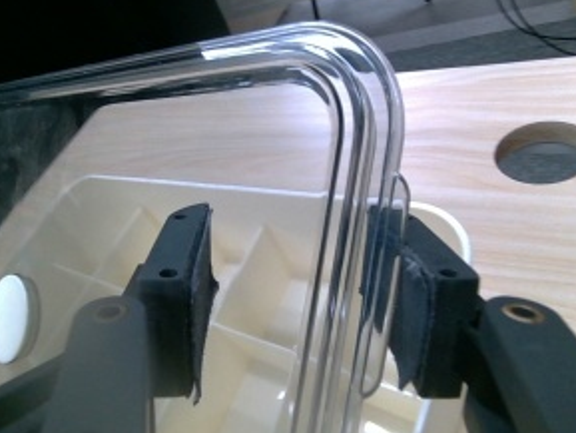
Please tell me the depth of the surface at <411, 174> as seen from the camera. 29.4 centimetres.
So which is further, the surface at <449, 292> or the surface at <549, 118>? The surface at <549, 118>.
Which of these is closer to the viewer: the surface at <443, 424> or the surface at <417, 104>? The surface at <443, 424>.
the surface at <519, 120> further than 20 centimetres from cam
Yes or no? Yes.
